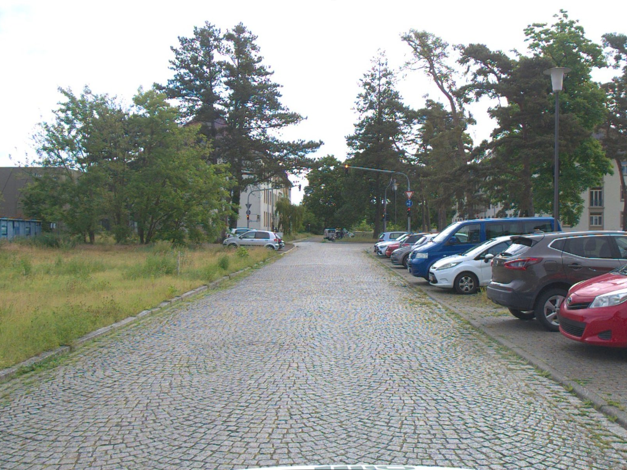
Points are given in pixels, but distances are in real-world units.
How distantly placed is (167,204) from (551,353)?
109 feet

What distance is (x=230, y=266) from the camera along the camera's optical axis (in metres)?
23.9

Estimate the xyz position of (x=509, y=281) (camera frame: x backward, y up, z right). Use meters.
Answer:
(-10.61, -0.75, 3.31)

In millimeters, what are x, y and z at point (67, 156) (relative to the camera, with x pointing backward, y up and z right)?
(-40275, 4712, -15470)

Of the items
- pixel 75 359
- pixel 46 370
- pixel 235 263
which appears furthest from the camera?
pixel 235 263

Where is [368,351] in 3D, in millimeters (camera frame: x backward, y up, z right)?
(-8195, -1436, 715)

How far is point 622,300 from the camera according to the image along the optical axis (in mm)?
7777

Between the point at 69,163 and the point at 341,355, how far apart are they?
3825cm

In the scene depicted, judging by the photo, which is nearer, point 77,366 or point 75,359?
point 77,366

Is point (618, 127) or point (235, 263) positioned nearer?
point (235, 263)

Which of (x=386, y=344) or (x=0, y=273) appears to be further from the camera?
(x=0, y=273)

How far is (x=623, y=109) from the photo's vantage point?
74.6 meters

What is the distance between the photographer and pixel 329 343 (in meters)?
8.62

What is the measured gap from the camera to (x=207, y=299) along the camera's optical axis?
15.7 metres

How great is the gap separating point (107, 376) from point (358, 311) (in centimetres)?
610

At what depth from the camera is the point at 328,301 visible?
1385 cm

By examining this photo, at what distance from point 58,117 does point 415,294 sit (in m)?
30.1

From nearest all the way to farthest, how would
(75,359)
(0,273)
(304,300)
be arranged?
1. (75,359)
2. (304,300)
3. (0,273)

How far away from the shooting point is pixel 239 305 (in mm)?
13568

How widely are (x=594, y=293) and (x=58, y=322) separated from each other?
300 inches

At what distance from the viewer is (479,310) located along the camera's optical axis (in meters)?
13.1

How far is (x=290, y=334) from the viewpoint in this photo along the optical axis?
9.40 metres

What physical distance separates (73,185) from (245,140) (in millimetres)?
24669
